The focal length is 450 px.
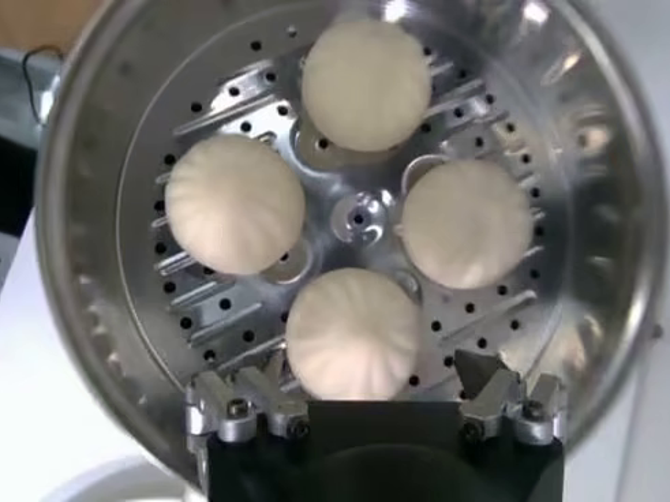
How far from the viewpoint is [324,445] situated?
0.142m

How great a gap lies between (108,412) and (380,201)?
0.185 meters

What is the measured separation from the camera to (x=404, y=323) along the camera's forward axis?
234 mm

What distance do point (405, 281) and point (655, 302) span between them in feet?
0.431

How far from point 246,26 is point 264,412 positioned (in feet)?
0.767

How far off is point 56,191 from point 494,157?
0.810 ft

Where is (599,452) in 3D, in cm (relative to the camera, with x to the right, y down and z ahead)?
(25.9, 19.7, 42.5)

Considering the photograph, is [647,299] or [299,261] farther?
[299,261]

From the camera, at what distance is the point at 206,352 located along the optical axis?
0.890 feet

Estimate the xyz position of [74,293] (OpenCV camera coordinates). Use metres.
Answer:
(-0.117, 0.019, 0.203)

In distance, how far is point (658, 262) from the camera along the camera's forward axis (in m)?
0.210

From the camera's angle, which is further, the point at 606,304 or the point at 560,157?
the point at 560,157

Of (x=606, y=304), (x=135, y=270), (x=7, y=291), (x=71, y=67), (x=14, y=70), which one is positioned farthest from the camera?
(x=14, y=70)

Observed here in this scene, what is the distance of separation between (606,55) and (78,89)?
10.16 inches

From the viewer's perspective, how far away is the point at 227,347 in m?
0.270

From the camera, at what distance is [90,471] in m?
0.388

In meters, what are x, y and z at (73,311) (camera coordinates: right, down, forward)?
(-0.115, 0.027, 0.199)

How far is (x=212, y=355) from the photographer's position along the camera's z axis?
272mm

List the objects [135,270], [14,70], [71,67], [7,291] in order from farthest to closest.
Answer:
1. [14,70]
2. [7,291]
3. [135,270]
4. [71,67]

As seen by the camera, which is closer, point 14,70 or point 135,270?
point 135,270

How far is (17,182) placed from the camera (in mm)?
820

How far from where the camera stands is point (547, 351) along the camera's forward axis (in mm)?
269

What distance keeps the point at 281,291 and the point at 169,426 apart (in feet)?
0.313
